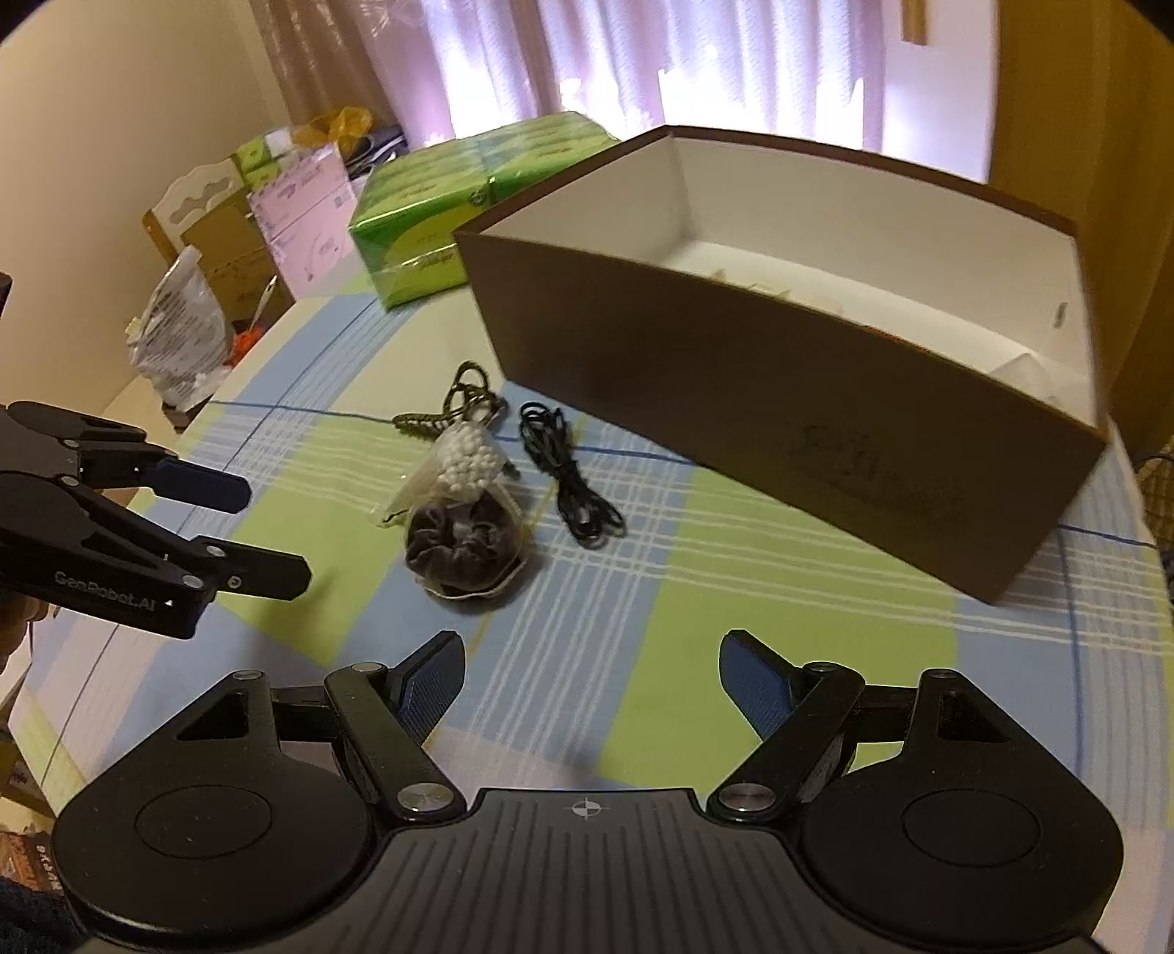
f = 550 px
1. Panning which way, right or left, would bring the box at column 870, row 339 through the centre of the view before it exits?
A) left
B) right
B
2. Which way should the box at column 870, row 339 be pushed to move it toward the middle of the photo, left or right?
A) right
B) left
B
